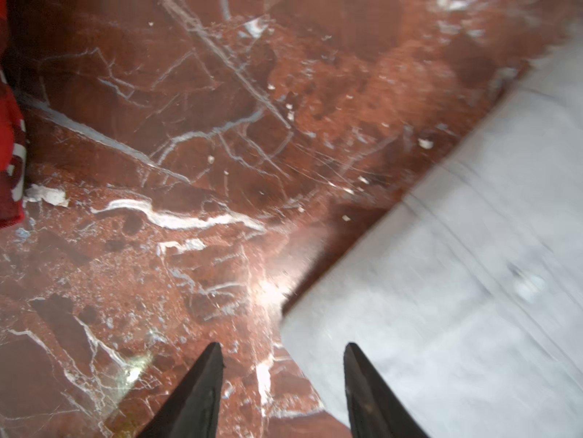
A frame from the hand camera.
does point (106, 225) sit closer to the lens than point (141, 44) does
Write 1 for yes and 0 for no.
0
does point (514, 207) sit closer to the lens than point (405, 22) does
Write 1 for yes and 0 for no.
1
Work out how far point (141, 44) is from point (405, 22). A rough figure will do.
6 inches
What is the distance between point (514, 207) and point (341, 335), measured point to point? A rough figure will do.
4 inches
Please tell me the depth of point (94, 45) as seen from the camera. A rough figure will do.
6 inches
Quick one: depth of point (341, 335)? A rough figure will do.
6 inches
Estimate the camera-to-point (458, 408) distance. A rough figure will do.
5 inches
